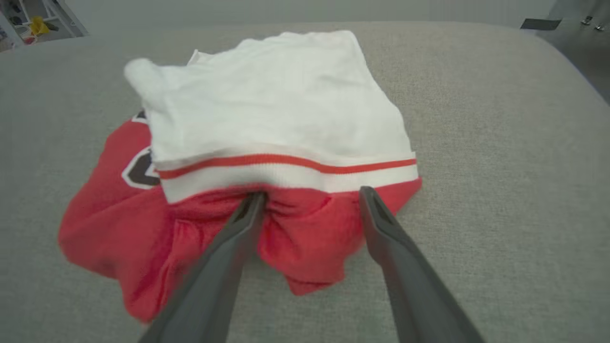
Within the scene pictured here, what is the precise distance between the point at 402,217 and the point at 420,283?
9.1cm

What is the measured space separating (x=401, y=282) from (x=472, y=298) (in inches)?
3.68

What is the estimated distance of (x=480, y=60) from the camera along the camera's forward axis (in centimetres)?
24.0

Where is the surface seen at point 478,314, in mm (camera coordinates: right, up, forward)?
(92, -76, 119)

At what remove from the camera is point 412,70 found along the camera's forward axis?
23.1cm

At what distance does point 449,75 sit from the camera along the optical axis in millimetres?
225

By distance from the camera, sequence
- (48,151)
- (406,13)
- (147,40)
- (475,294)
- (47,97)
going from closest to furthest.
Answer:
(475,294) < (48,151) < (47,97) < (147,40) < (406,13)

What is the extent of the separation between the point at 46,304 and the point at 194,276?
16.9 centimetres

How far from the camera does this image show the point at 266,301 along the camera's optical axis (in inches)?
5.29

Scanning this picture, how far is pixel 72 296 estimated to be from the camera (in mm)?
143

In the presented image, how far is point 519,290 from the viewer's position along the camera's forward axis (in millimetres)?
124

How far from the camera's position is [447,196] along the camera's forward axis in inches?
6.17

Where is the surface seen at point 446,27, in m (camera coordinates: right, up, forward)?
(0.176, 0.177, 0.280)

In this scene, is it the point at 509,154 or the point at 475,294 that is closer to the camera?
the point at 475,294

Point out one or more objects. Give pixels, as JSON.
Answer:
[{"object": "red hem", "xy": [305, 238]}]

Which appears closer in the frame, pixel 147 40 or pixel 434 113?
pixel 434 113

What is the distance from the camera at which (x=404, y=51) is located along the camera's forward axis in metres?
0.251

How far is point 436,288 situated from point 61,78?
40.6 centimetres
